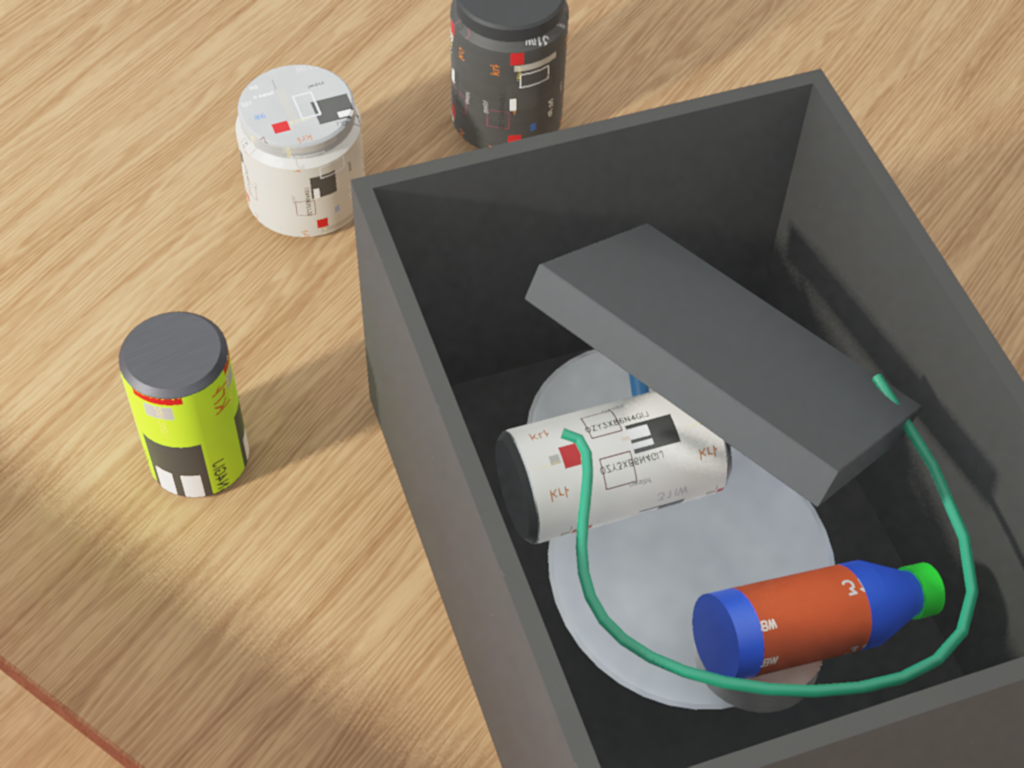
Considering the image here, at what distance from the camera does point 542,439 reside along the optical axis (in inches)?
34.41

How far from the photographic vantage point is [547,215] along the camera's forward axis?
984 mm

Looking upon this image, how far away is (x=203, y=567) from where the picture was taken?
1.014m

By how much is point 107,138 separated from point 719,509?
57.5 cm

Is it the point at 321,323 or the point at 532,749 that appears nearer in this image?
the point at 532,749

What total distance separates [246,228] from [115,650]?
347 millimetres

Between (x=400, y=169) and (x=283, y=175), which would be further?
(x=283, y=175)

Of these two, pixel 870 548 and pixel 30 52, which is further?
pixel 30 52

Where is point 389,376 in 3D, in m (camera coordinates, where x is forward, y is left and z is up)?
(0.970, 0.075, 0.005)

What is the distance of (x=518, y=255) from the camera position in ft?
3.301

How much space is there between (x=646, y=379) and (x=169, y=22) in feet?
2.097

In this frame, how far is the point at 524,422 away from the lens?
1.081 meters

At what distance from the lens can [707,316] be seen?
0.903 meters

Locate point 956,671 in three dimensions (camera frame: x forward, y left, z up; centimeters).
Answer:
(98.1, -27.5, -17.8)

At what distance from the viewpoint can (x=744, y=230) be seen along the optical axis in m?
1.067

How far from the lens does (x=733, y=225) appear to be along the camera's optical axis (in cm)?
105.8

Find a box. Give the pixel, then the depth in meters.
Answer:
(724, 358), 0.869 meters

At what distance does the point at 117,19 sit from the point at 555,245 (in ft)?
1.661
